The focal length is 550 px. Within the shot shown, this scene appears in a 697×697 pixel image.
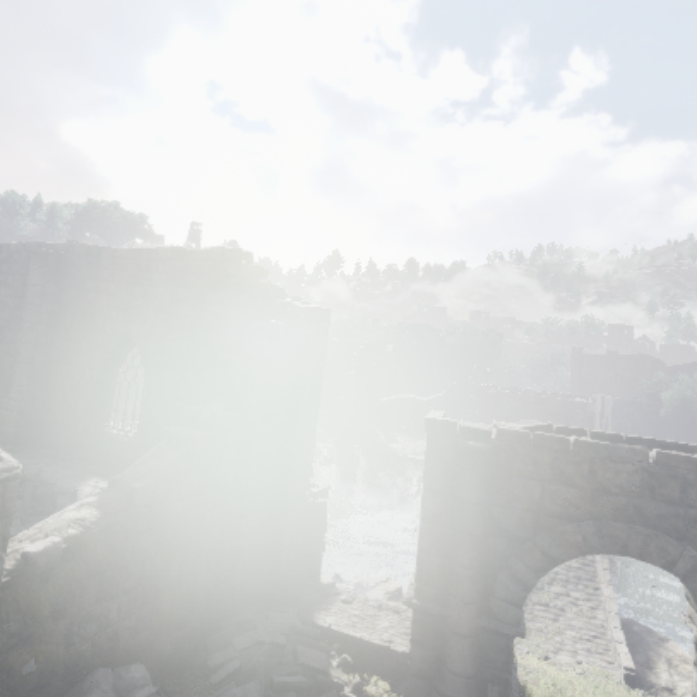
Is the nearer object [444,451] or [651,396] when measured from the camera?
[444,451]

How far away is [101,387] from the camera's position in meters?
17.0

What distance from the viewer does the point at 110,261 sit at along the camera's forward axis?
17122 millimetres

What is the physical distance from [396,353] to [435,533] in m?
52.6

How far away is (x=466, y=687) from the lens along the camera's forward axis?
1180 cm

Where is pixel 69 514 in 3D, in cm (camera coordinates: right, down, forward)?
(-438, 257, 840)

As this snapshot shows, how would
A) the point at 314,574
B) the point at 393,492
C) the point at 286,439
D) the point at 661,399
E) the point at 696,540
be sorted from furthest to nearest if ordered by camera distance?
1. the point at 661,399
2. the point at 393,492
3. the point at 314,574
4. the point at 286,439
5. the point at 696,540

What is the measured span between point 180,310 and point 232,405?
5409 millimetres

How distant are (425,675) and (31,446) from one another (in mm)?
13462

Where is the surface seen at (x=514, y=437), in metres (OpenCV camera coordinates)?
(3.29, 1.74, 11.94)

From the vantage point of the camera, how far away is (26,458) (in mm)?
16167

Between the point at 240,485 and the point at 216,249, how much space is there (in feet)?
22.5

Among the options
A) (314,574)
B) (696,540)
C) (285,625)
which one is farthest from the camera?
(314,574)

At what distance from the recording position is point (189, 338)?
1594 centimetres

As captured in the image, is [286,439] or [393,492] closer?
[286,439]

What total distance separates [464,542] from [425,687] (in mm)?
3099

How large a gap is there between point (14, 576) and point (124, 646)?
9.77ft

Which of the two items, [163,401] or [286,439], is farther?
[163,401]

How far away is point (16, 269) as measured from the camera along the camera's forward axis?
60.9ft

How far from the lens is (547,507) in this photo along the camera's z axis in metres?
11.7

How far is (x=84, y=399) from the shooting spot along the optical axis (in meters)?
17.2

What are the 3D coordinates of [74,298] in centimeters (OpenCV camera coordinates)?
(-936, -168, 1759)

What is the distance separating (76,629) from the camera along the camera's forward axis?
8345mm
